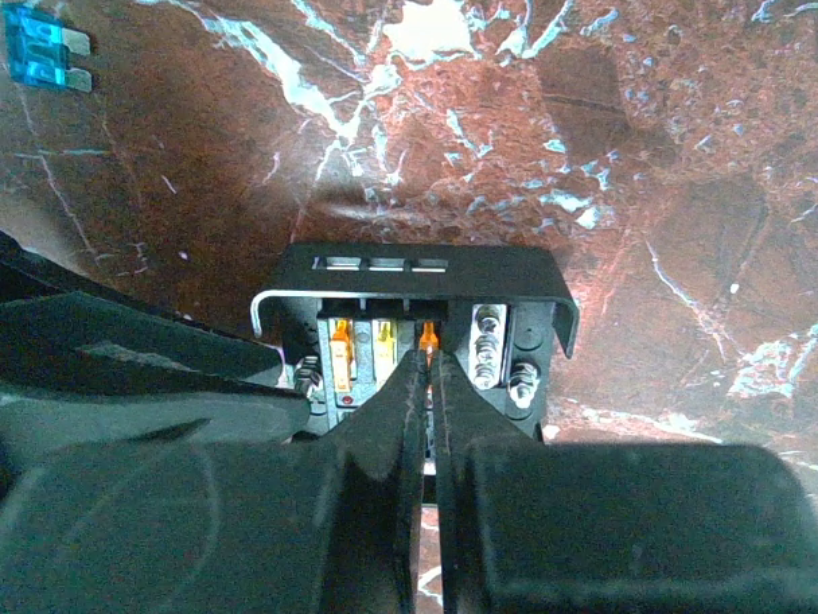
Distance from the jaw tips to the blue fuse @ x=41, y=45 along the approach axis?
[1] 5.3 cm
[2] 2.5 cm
1
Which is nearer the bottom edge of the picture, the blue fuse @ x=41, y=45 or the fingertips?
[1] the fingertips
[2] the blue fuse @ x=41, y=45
1
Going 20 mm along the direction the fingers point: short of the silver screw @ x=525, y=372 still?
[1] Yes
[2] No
2
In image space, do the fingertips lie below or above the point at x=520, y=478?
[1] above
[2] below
1
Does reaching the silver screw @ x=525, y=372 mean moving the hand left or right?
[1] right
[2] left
1
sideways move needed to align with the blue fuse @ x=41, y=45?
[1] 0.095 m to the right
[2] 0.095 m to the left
2
